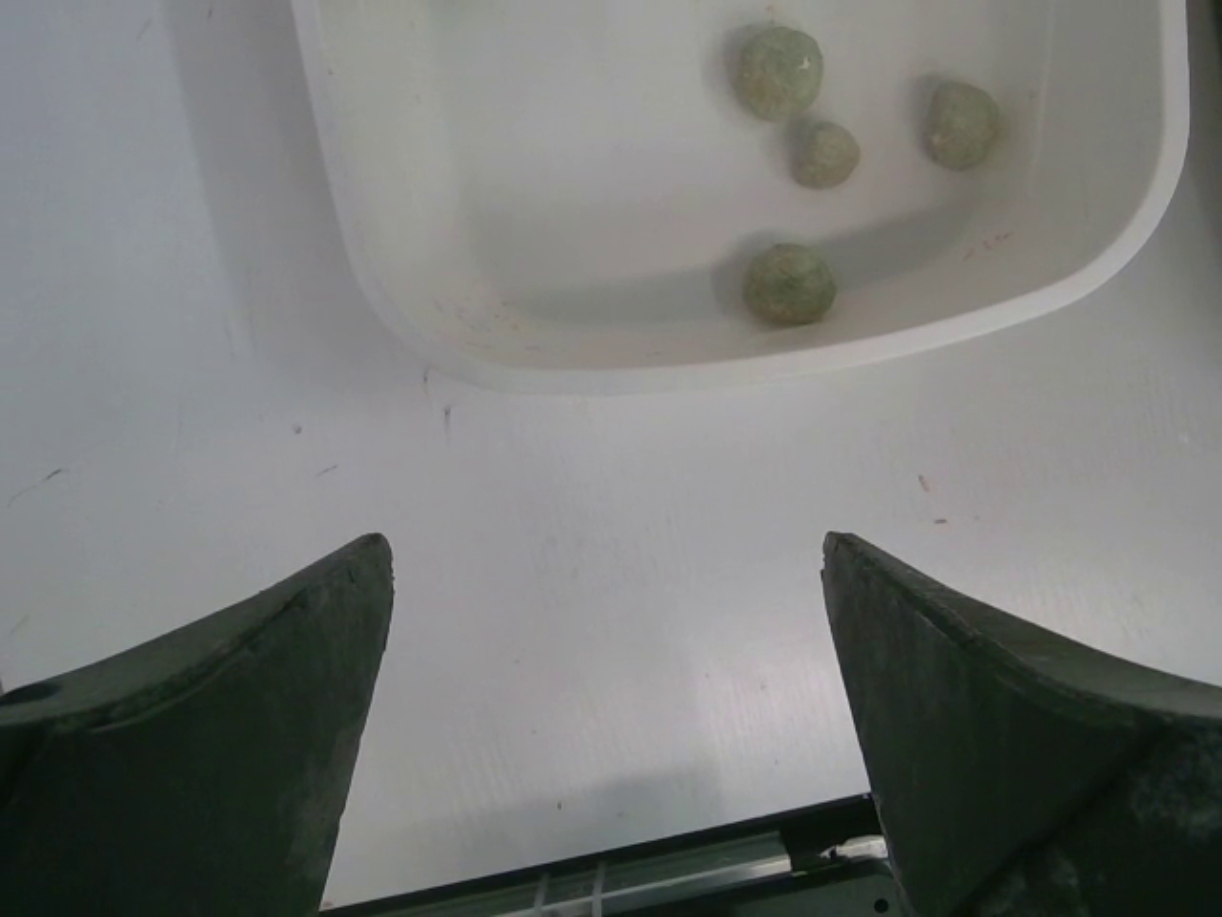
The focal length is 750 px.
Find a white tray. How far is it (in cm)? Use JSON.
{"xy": [558, 186], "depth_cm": 31.4}
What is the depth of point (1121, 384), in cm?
31.4
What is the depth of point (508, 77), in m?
0.31
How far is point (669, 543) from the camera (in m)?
0.32
